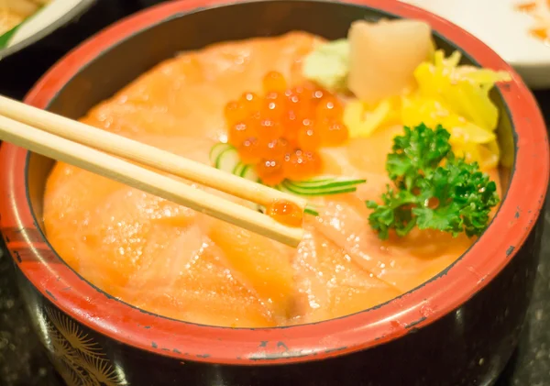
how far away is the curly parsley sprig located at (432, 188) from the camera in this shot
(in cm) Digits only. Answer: 24.0
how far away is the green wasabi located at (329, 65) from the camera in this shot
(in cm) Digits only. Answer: 28.8
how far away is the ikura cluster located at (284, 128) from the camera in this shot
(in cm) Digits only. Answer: 27.3
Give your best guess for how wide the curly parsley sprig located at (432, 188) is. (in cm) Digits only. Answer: 2.9
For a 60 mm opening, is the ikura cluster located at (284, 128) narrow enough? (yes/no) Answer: Yes.
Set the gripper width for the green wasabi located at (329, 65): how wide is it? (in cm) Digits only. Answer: 1.6
